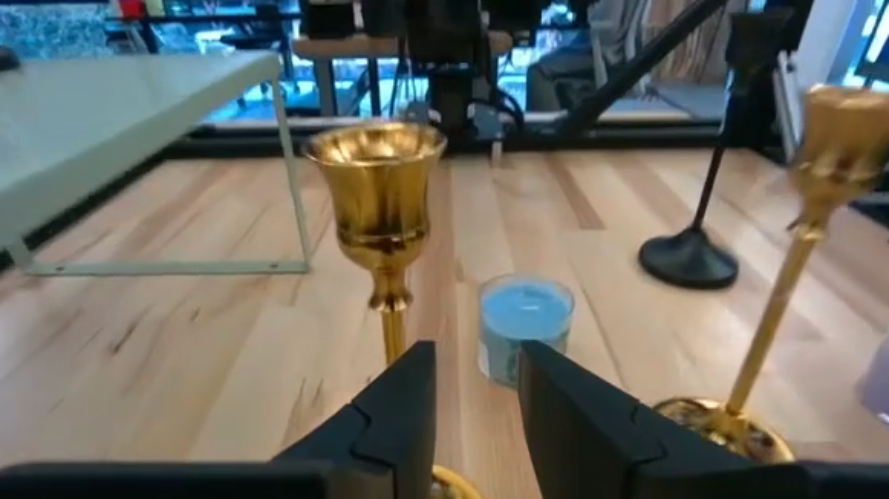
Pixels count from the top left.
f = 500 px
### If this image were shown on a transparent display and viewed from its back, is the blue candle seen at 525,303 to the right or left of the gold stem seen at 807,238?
right

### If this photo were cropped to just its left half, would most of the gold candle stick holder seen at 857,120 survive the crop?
no

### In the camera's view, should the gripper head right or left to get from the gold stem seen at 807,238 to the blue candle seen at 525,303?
left

